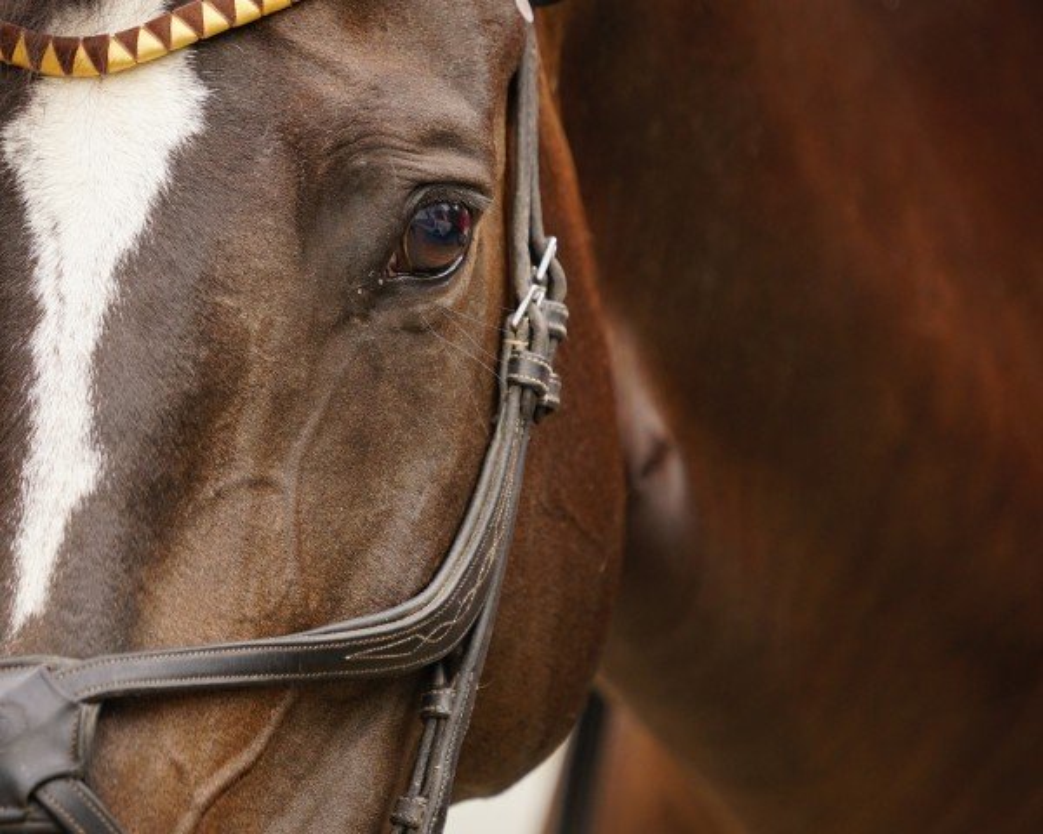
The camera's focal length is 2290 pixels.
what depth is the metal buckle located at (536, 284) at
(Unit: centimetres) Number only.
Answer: 78.4
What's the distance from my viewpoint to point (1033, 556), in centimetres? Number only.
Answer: 95.8
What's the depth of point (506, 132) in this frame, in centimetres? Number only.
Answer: 79.6
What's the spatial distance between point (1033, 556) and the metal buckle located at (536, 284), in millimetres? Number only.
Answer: 291
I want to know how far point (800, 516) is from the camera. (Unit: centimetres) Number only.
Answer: 95.9
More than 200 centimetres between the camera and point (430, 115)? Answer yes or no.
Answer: No
